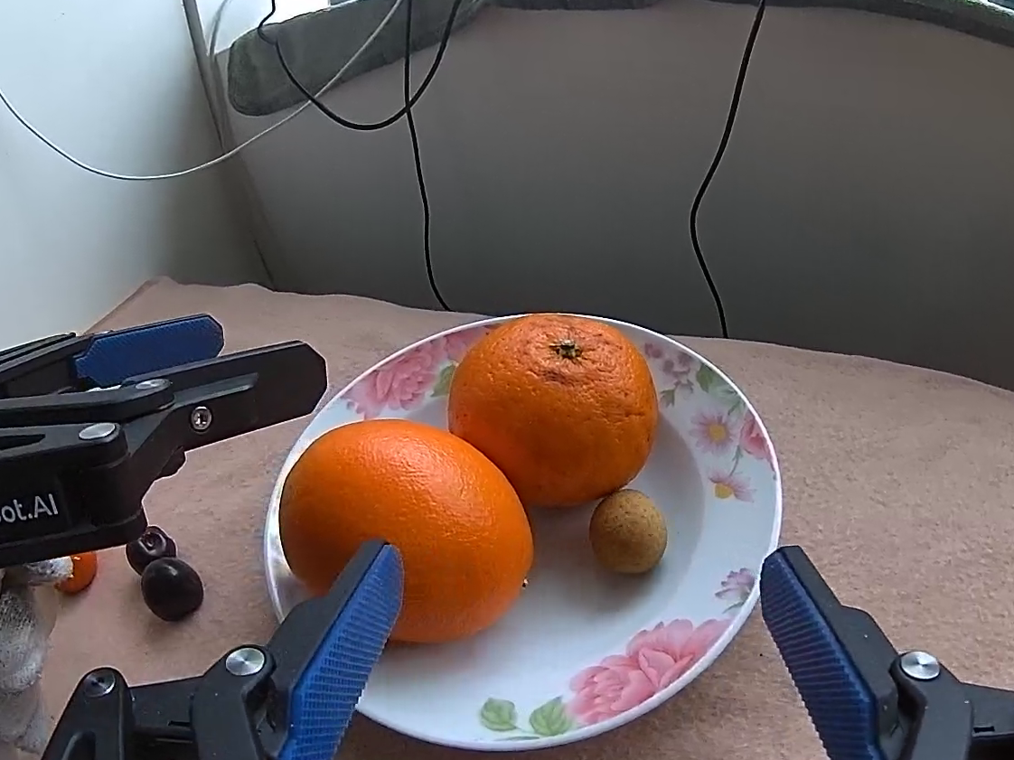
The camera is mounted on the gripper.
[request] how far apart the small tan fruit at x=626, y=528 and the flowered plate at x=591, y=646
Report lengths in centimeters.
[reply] 3.9 cm
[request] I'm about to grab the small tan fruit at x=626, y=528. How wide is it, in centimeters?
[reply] 2.4 cm
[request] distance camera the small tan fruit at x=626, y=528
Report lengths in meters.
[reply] 0.171 m
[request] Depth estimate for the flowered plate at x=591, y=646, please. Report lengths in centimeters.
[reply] 15.3 cm
